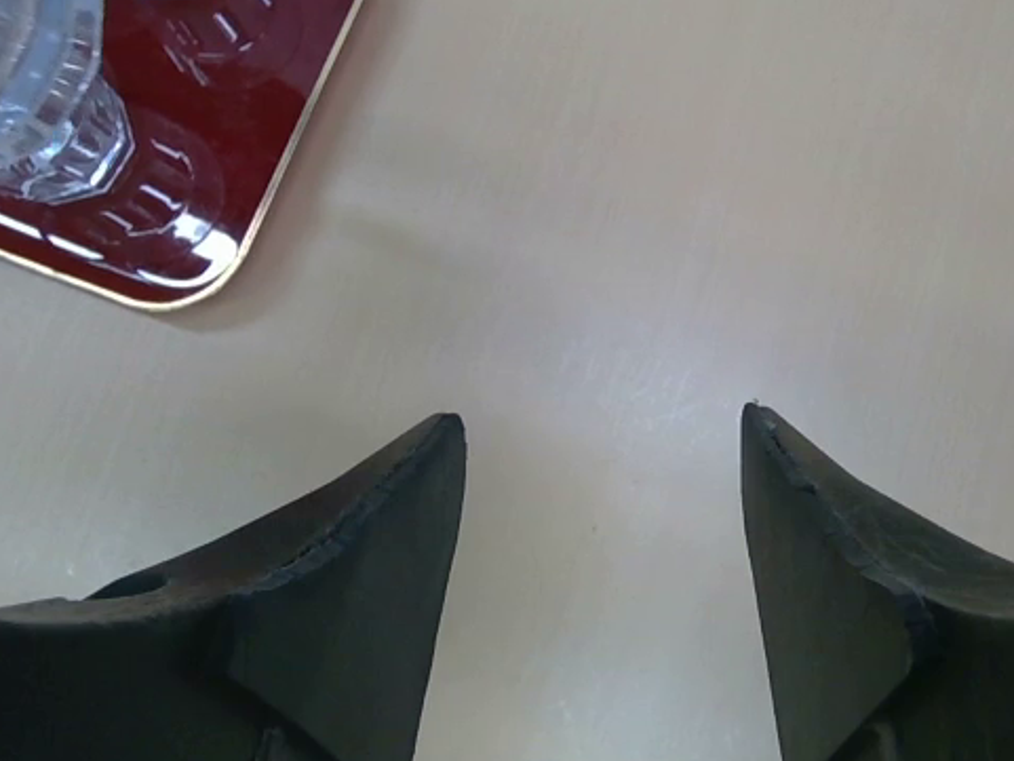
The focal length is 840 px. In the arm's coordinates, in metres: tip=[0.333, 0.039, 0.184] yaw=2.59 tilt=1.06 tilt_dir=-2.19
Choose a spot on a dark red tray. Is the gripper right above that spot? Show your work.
Dark red tray: at (216, 72)
Spot straight below the gripper: (565, 453)
Offset right in the picture ≈ -0.128 m
Offset up in the picture ≈ 0.138 m
Picture right, in the arm's axes = (cos(yaw), sin(yaw)) = (cos(2.59), sin(2.59)) = (-0.852, 0.524)
Picture up, in the arm's axes = (-sin(yaw), cos(yaw)) = (-0.524, -0.852)
Move = offset right · picture right + offset up · picture up = -0.128 · (-0.852, 0.524) + 0.138 · (-0.524, -0.852) = (0.037, -0.185) m
New position = tip + move = (0.333, 0.039) + (0.037, -0.185) = (0.370, -0.146) m
Distance to move = √(0.037² + (-0.185)²) = 0.189 m
Lined up (within 0.02 m)? 0.189 ≥ 0.02, so no
